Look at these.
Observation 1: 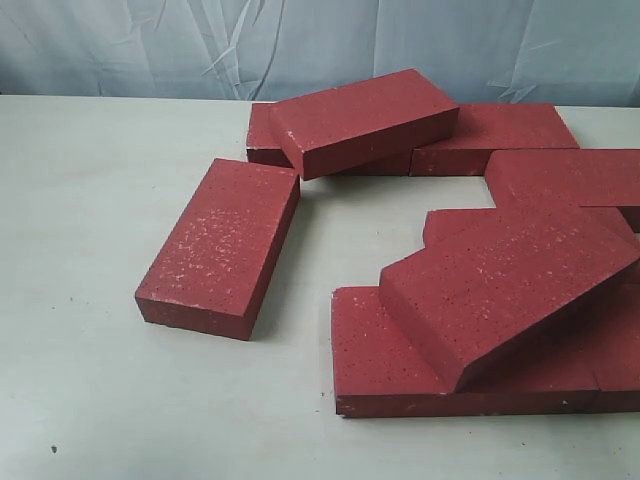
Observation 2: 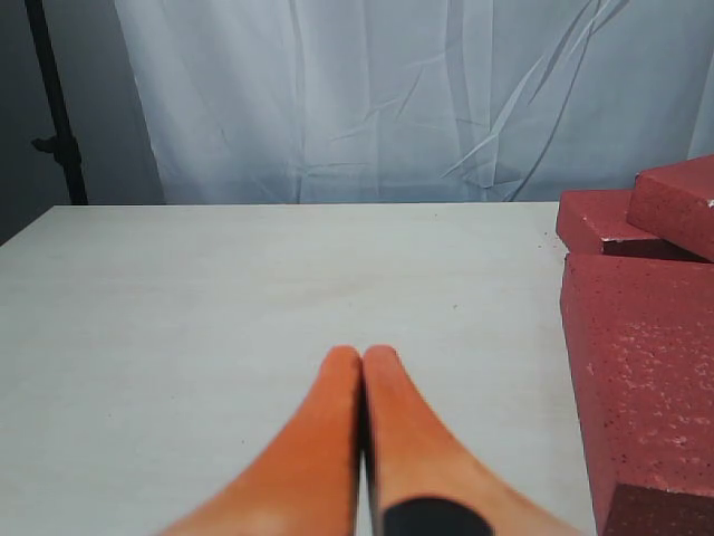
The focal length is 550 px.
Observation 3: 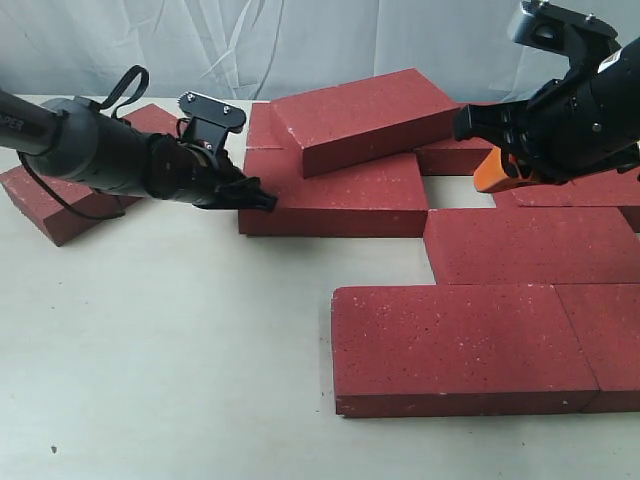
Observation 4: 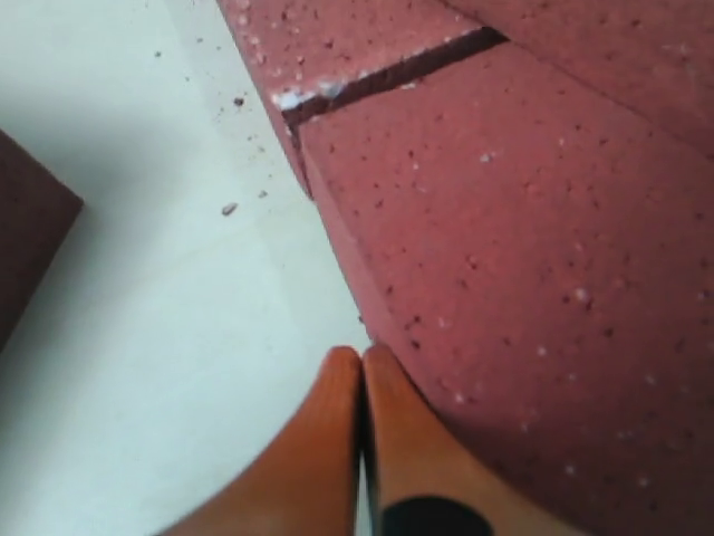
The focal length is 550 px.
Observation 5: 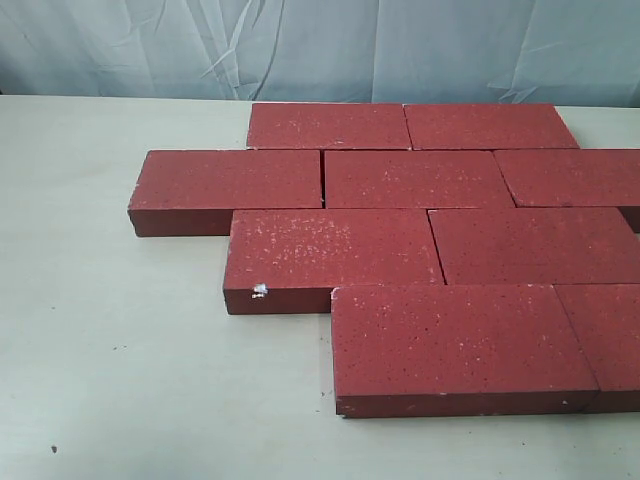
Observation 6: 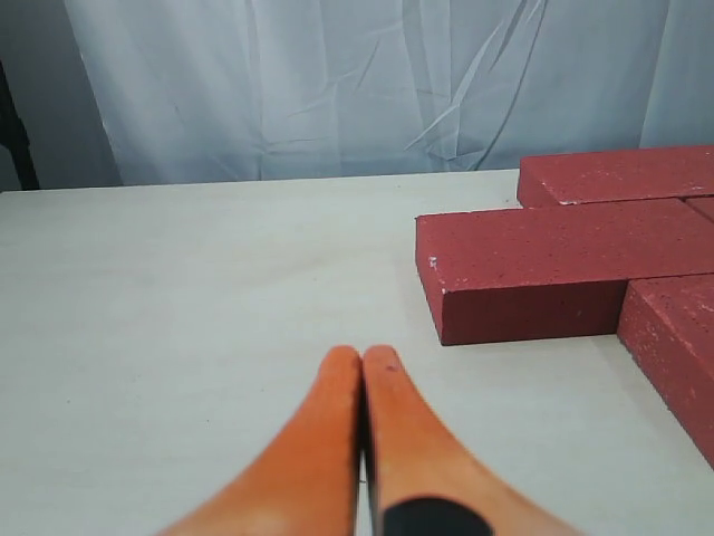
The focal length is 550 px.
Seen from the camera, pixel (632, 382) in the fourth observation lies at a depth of 9.2 cm.
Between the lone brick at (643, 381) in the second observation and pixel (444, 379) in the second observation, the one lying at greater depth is pixel (444, 379) in the second observation.
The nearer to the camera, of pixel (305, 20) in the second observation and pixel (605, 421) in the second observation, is pixel (605, 421) in the second observation.
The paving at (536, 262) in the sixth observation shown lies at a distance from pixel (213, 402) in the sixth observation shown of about 25.0 cm.
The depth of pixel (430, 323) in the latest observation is 43.1 cm.
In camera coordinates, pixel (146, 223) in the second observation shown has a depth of 66.4 cm.
